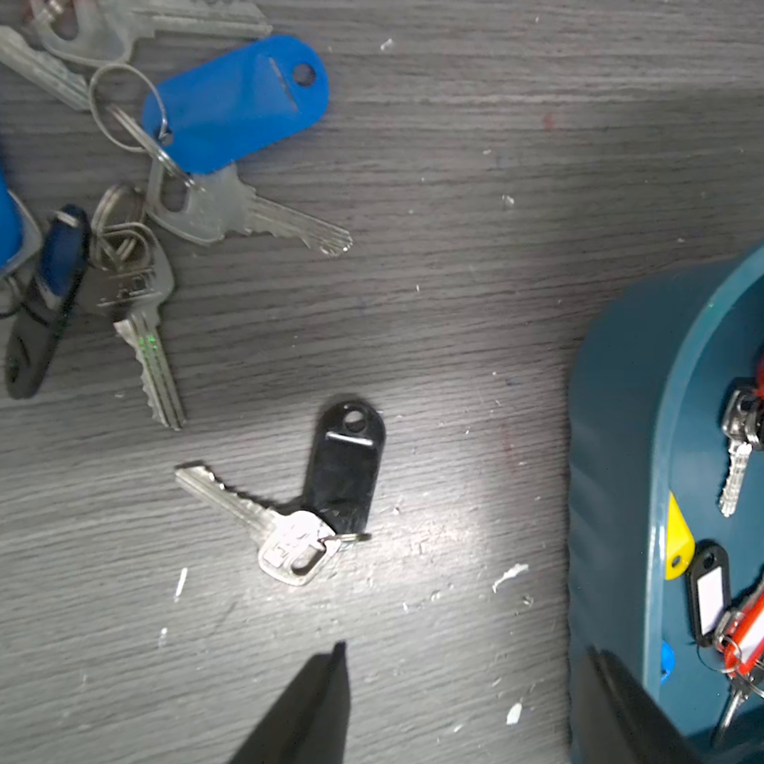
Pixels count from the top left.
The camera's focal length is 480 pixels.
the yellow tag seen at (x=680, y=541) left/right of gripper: Right
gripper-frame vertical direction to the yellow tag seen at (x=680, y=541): Down
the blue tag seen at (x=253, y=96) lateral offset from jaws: Left 2.0 inches
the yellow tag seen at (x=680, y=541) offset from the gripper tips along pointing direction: 3.6 inches
